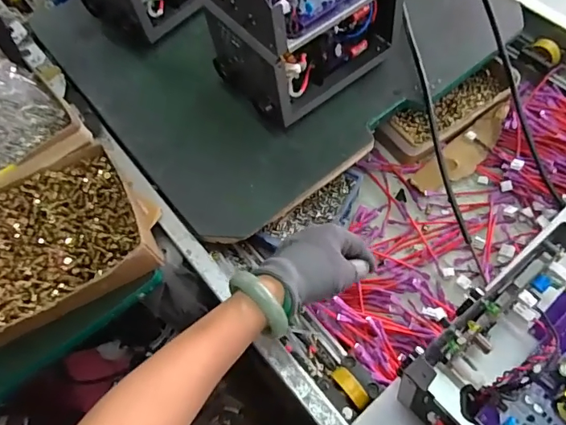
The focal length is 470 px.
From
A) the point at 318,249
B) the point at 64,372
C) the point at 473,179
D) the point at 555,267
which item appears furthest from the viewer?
the point at 64,372

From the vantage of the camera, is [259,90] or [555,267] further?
[259,90]

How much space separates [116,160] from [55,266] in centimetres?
17.0

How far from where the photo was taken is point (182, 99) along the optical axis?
67.0 centimetres

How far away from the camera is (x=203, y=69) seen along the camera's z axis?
68.9cm

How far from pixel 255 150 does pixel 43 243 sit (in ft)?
0.90

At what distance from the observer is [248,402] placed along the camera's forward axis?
3.708 ft

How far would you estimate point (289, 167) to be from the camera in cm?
61.2

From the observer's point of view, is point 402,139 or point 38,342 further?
point 402,139

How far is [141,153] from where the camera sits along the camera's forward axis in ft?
2.09

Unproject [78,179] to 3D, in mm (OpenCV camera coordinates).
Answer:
(-243, -39, 576)

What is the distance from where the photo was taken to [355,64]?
2.103ft

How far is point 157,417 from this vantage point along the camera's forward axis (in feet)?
1.14

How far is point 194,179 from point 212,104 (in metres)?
0.12

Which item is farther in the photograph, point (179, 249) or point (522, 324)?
point (179, 249)

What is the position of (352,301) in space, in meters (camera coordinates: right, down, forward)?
(0.088, 0.111, 0.577)

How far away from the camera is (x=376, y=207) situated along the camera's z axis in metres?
0.65

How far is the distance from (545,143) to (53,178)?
0.64 metres

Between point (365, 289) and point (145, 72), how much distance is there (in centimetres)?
45.7

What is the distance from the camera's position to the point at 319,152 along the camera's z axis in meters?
0.62

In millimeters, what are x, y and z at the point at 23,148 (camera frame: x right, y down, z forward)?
(-319, -79, 600)

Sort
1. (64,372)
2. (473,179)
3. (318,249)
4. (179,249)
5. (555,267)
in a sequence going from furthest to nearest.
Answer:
(64,372)
(473,179)
(179,249)
(318,249)
(555,267)

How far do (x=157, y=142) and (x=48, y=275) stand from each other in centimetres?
22.0
